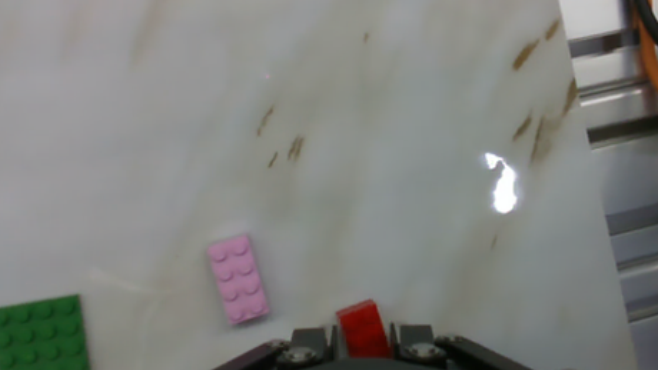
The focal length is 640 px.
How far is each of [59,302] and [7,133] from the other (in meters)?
0.07

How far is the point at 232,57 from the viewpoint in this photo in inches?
10.40

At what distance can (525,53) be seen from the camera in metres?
0.28

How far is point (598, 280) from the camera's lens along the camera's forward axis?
0.28 m

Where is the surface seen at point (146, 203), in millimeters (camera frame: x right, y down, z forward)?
(-72, 7, 263)

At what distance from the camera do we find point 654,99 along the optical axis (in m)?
0.28

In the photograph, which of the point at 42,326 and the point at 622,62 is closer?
the point at 42,326

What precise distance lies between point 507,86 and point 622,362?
13.3cm

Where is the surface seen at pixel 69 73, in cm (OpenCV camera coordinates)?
(-10.1, -4.4, 25.8)

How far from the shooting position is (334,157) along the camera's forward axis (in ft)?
0.88

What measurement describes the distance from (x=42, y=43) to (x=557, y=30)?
21.2 centimetres

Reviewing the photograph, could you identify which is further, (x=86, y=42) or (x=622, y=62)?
(x=622, y=62)

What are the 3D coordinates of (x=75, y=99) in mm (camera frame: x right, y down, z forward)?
(-99, -34, 259)

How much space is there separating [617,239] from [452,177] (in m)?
0.08

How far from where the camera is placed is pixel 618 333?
28.3cm

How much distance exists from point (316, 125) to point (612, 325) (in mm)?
158

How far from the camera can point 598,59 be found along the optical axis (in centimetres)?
28.0

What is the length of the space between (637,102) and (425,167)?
10.3cm

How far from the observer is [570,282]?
0.919 ft

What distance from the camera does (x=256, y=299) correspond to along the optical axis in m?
0.26
